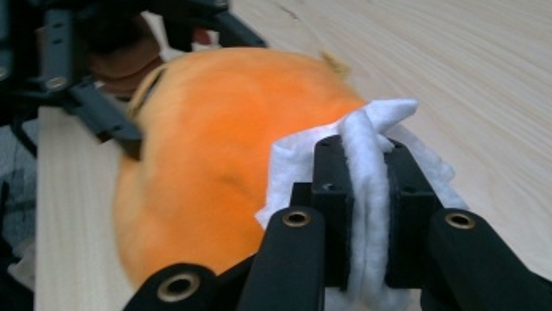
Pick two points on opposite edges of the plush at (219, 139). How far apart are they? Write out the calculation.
Actual size ≈ 10.4 cm
Edge pixels: (125, 267), (283, 52)
Size in the image = √((283 - 125)² + (267 - 52)²) = 267 px
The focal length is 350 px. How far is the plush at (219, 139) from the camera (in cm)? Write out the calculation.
Distance = focal length · actual size / size in the image = 350 · 10.4 / 267 = 13.6 cm
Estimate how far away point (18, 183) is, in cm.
122.0
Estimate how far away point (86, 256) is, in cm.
20.1
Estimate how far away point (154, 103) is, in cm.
14.6
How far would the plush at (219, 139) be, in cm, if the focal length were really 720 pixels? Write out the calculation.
Distance = focal length · actual size / size in the image = 720 · 10.4 / 267 = 28.0 cm
